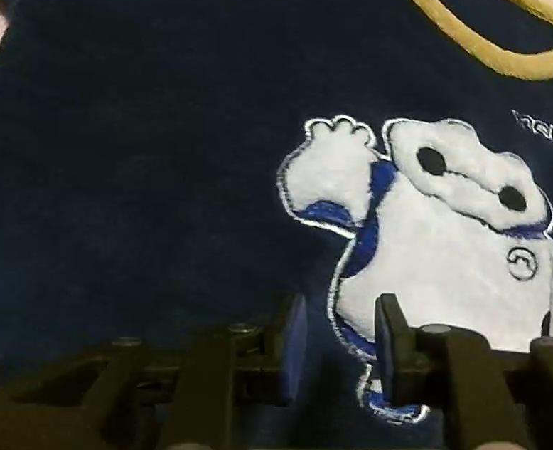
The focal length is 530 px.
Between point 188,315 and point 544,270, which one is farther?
point 544,270

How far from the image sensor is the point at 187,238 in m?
0.20

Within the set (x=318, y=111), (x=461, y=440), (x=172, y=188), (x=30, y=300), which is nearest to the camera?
(x=461, y=440)

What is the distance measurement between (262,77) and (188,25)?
44 mm

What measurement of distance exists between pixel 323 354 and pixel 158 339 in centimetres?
6.1

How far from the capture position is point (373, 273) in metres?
0.21

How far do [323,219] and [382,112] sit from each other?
70 mm

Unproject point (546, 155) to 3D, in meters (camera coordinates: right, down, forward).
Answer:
(0.151, -0.038, 0.271)

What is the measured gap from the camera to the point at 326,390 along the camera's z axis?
0.19m

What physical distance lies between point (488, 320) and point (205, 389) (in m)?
0.17

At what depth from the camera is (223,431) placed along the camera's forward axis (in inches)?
2.77

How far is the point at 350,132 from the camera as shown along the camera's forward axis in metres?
0.24

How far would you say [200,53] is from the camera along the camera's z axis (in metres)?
0.23

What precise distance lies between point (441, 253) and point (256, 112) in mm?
101

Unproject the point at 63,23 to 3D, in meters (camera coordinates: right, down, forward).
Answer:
(-0.098, -0.088, 0.215)

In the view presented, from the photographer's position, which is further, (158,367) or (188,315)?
(188,315)

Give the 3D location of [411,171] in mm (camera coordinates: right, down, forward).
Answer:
(62, -24, 238)

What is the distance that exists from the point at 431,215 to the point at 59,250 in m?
0.16

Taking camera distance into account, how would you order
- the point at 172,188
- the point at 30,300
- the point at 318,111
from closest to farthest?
the point at 30,300
the point at 172,188
the point at 318,111

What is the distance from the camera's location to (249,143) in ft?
0.72

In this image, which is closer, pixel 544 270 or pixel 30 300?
pixel 30 300

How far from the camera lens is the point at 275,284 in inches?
7.84

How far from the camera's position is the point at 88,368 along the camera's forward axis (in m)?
0.09
